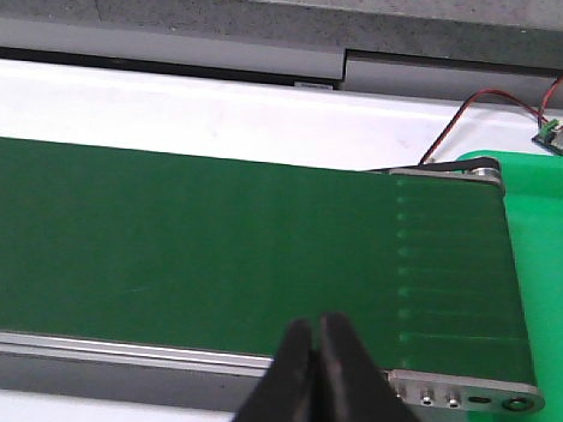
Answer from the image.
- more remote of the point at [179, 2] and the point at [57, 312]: point at [179, 2]
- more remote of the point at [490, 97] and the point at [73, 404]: point at [490, 97]
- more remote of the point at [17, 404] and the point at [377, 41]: point at [377, 41]
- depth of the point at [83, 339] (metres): 0.32
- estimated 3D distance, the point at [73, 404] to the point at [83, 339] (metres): 0.07
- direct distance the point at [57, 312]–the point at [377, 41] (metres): 0.35
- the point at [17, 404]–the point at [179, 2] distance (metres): 0.34
